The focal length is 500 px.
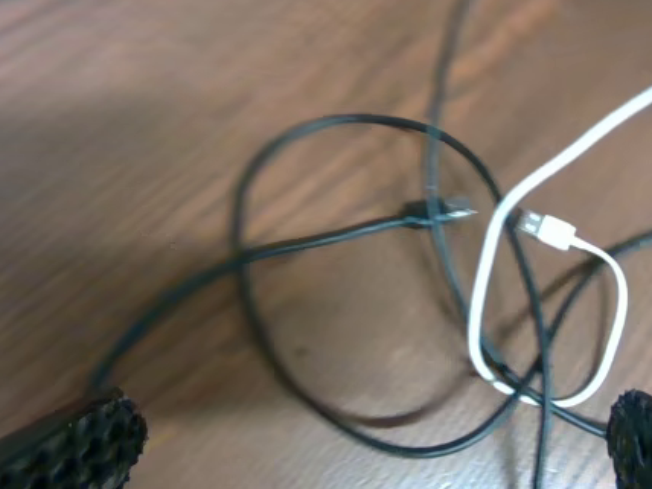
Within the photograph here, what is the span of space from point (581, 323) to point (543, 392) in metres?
0.041

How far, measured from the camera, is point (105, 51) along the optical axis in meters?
0.279

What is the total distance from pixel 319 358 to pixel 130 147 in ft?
0.470

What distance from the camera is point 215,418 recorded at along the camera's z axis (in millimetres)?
220

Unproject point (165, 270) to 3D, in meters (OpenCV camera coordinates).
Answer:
(-0.075, 0.012, 0.241)

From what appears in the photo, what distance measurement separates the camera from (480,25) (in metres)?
0.293

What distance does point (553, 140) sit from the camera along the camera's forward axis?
26.9cm

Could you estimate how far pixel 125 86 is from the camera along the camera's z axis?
0.894ft

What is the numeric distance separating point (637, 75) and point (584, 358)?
18.2cm

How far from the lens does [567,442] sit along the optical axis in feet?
0.715

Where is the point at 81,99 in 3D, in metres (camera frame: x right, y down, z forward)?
(-0.126, -0.075, 0.269)

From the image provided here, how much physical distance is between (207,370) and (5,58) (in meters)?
0.198

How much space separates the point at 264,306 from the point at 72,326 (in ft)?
0.277

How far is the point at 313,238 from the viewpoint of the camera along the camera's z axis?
0.808 ft

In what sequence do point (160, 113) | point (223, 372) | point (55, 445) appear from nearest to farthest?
1. point (55, 445)
2. point (223, 372)
3. point (160, 113)

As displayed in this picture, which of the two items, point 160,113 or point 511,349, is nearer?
point 511,349

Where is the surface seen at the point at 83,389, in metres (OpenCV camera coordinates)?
(-0.104, 0.062, 0.223)

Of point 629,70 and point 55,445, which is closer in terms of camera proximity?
point 55,445

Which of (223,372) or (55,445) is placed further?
(223,372)

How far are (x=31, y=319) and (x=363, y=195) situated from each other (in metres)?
0.163

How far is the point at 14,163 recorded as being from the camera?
25.7 cm

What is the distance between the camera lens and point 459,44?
0.945ft

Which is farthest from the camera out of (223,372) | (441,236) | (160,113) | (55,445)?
(160,113)
